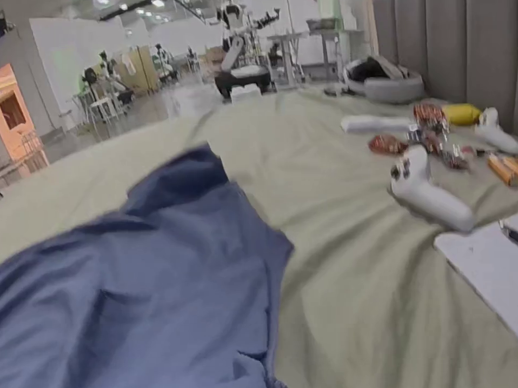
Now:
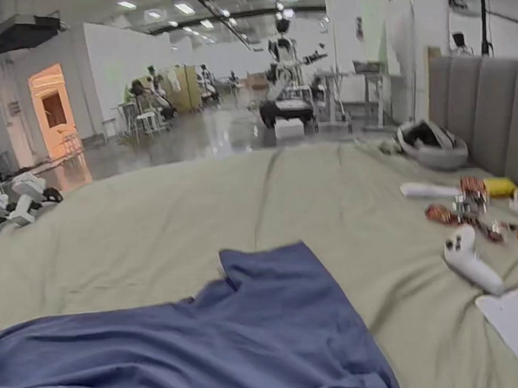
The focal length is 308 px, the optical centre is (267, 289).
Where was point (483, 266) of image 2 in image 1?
[443, 194]
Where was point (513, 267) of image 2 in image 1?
[485, 197]
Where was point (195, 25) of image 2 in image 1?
[146, 5]
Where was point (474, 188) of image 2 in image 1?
[430, 116]
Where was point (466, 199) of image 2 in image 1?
[421, 127]
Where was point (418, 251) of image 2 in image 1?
[357, 187]
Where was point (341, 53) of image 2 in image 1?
[296, 15]
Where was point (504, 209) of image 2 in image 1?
[469, 136]
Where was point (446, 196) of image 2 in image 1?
[397, 127]
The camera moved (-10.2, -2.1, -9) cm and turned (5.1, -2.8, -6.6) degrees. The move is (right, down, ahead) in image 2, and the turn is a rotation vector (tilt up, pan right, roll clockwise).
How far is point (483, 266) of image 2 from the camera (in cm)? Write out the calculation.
Same point in image 1: (443, 194)
Lens distortion: too large to triangulate
Estimated depth ≈ 37.4 cm
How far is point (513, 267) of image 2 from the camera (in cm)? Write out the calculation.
Same point in image 1: (485, 197)
Lens distortion: too large to triangulate
Estimated depth ≈ 39.7 cm
